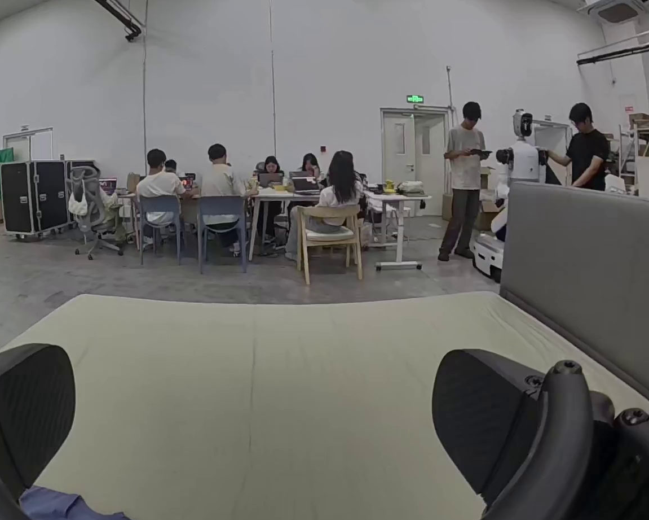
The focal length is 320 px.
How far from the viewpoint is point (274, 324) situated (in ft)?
3.975

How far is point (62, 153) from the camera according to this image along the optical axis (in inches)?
198.39

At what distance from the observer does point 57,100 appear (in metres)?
4.643

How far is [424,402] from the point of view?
804 mm

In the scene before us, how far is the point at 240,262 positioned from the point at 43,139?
5.942 meters

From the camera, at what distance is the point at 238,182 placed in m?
3.070

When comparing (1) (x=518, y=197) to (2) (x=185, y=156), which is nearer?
(1) (x=518, y=197)

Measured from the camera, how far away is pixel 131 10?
14.248ft

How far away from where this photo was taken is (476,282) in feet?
9.858

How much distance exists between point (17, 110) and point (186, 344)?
8.296 metres

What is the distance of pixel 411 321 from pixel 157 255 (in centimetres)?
342.2

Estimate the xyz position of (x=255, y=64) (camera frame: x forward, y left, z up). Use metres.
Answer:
(5.161, 1.194, 3.673)

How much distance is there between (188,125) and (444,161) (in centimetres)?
531.1

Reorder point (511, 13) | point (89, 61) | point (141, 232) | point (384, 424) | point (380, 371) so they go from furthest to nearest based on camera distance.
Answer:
point (511, 13) > point (89, 61) > point (141, 232) > point (380, 371) > point (384, 424)

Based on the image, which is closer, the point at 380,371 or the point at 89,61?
the point at 380,371

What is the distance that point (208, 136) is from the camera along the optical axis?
545.4 centimetres

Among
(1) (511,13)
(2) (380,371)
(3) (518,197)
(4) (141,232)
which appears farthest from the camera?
(1) (511,13)

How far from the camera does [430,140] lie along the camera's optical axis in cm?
625.8

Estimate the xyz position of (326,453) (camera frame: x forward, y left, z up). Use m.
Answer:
(0.643, -0.024, -0.429)

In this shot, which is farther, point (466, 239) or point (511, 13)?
point (511, 13)

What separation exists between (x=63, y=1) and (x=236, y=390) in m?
8.824

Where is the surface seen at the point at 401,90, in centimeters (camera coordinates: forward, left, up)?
(571.0, -166.1, 325.8)

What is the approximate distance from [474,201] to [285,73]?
4.127 meters
